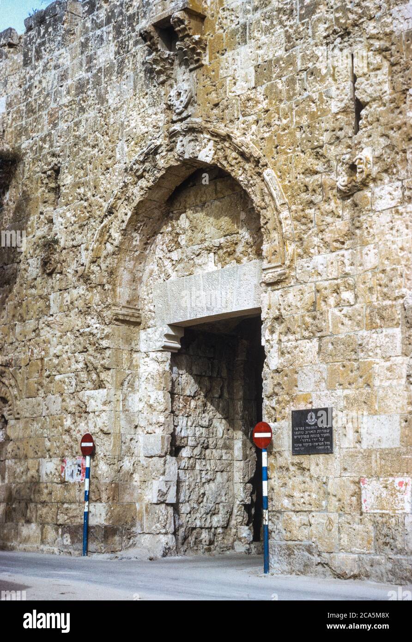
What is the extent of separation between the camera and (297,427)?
8.96 meters

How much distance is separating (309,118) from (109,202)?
3.29 metres

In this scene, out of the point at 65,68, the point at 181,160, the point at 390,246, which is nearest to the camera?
the point at 390,246

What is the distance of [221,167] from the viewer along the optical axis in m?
10.3

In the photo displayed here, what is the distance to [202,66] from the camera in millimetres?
10586

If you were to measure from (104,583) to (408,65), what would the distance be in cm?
558

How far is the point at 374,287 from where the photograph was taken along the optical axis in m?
8.47

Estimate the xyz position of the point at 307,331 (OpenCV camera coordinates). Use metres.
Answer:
(1.03, 0.11, 9.02)

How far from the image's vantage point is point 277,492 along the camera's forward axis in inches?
356

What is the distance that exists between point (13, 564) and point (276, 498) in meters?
3.18

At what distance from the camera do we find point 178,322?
36.4 feet

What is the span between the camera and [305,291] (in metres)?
9.10

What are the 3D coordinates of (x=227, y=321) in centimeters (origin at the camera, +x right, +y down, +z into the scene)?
(28, 1, 1184)

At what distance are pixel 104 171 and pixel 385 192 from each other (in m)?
4.57

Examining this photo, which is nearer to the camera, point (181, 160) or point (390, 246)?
point (390, 246)

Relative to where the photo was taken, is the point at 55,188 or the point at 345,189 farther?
the point at 55,188

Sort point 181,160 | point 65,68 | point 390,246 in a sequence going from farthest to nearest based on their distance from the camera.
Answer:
point 65,68 > point 181,160 > point 390,246

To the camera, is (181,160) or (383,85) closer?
(383,85)

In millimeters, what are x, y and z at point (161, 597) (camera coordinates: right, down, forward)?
(-347, 2150, 6910)

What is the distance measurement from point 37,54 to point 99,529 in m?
7.08

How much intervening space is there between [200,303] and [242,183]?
1630 millimetres

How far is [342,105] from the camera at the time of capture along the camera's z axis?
898cm

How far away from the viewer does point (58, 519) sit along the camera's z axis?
11.6 meters
